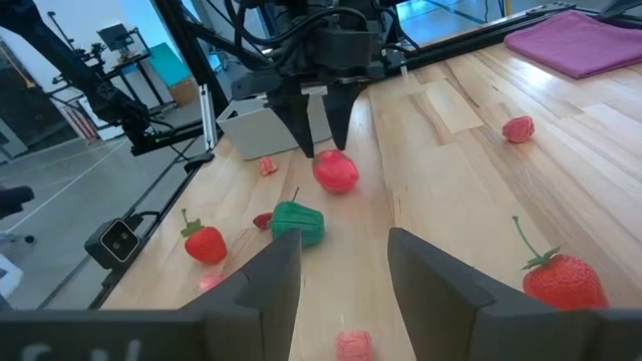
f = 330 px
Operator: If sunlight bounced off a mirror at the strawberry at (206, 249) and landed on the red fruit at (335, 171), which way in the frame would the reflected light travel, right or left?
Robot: right
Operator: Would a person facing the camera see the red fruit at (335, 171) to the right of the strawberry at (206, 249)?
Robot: no
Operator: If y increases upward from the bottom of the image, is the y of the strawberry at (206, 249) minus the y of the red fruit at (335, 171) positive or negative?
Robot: negative
